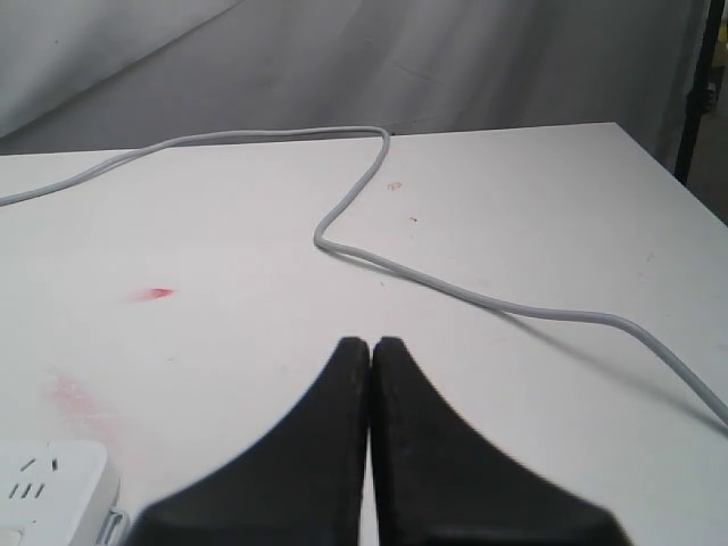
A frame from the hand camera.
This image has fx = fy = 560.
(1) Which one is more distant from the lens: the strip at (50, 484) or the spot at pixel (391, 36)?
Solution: The spot at pixel (391, 36).
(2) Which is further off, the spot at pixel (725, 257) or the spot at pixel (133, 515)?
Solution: The spot at pixel (725, 257).
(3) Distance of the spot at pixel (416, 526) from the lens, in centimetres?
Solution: 5.2 cm.
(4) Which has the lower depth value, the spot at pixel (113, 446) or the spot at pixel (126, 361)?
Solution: The spot at pixel (113, 446).
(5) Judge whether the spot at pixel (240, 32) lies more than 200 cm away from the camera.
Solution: Nope.
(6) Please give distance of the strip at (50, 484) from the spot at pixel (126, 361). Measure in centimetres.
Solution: 11.6 cm.
